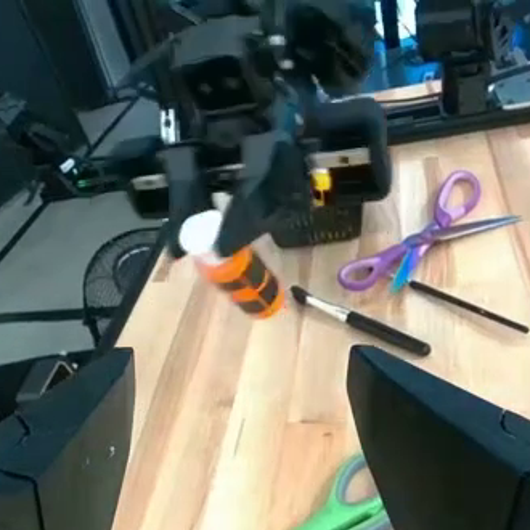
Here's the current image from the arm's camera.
When shrinking the frame from the right edge only, which survives the crop longest, the bottle at column 241, row 273 or the purple scissors? -> the bottle
To push the bottle at column 241, row 273 closer to the purple scissors, which way in the camera image should the gripper shove it, right or left? -> right
Considering only the bottle at column 241, row 273 and the purple scissors, is the purple scissors in the foreground or the background? -> the background
Of the purple scissors and the bottle at column 241, row 273, is the bottle at column 241, row 273 the one that isn't nearer the camera? -> no
